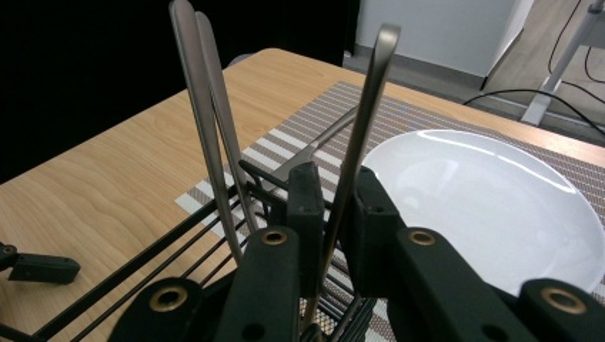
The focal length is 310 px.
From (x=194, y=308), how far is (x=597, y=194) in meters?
0.39

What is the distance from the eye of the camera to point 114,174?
1.132 feet

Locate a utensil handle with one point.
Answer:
(367, 107)

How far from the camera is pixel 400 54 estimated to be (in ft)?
6.03

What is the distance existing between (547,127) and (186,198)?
1.65 m

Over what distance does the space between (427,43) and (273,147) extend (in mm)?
1657

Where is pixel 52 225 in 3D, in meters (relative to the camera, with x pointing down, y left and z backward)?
(0.054, 0.241, -0.297)

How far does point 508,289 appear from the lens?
226 mm

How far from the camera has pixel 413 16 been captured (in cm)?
166.6

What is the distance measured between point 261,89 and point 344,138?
0.561ft

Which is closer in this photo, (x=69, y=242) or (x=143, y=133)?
(x=69, y=242)

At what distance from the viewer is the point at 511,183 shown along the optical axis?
30.4cm

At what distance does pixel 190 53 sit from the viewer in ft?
0.42

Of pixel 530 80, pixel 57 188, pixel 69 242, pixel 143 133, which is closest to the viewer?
pixel 69 242

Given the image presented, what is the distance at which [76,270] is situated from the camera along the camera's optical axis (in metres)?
0.25

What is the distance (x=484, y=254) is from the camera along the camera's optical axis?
251 mm

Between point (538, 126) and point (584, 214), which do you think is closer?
point (584, 214)

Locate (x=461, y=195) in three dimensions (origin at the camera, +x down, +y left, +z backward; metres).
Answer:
(0.024, -0.153, -0.296)
